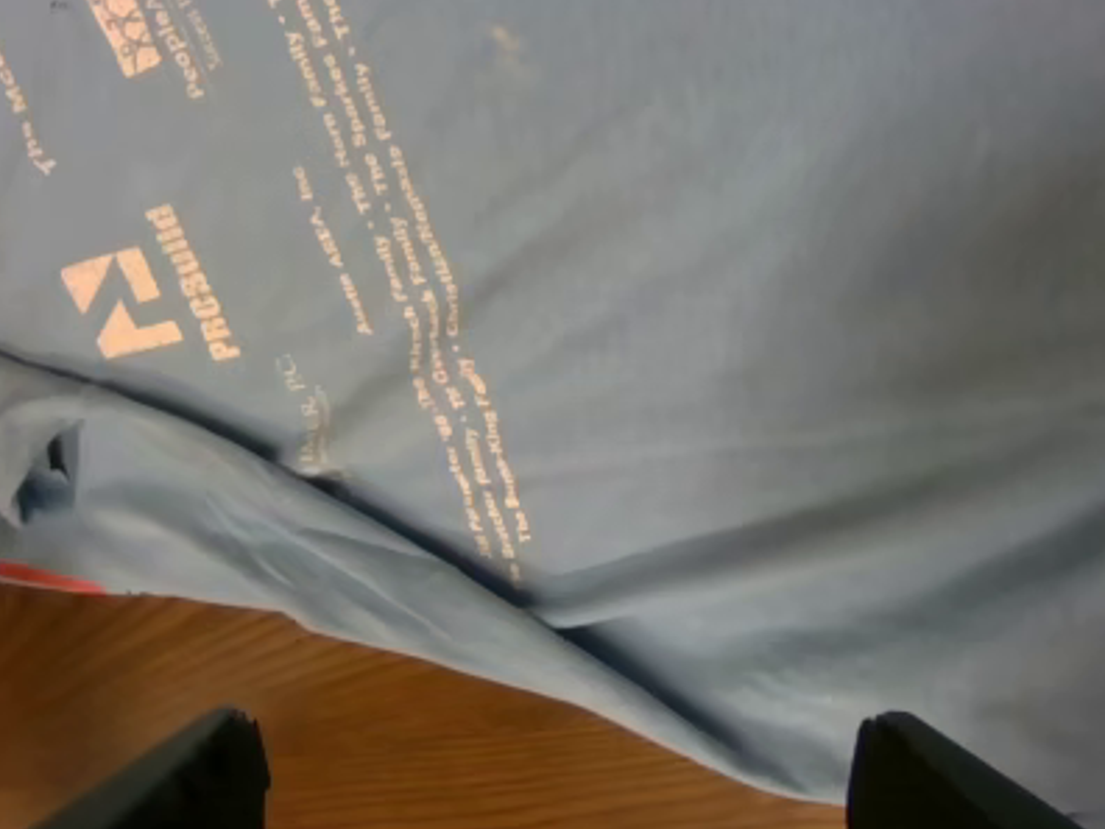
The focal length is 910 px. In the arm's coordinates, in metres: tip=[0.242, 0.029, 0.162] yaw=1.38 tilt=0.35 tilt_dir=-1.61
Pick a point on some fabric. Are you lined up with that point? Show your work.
Fabric: pixel (746, 327)
Spot straight below the gripper: (782, 272)
Error right in the picture ~ -0.008 m
Error up in the picture ~ -0.017 m
Picture right, in the arm's axes = (cos(yaw), sin(yaw)) = (cos(1.38), sin(1.38)) = (0.190, 0.982)
Picture up, in the arm's axes = (-sin(yaw), cos(yaw)) = (-0.982, 0.190)
Move = error right * picture right + error up * picture up = -0.008 * (0.190, 0.982) + (-0.017) * (-0.982, 0.190) = (0.015, -0.011) m
New position = tip + move = (0.242, 0.029) + (0.015, -0.011) = (0.257, 0.018) m
Length of the move = sqrt(0.015**2 + (-0.011)**2) = 0.019 m
Lined up (within 0.02 m)? 0.019 < 0.02, so yes
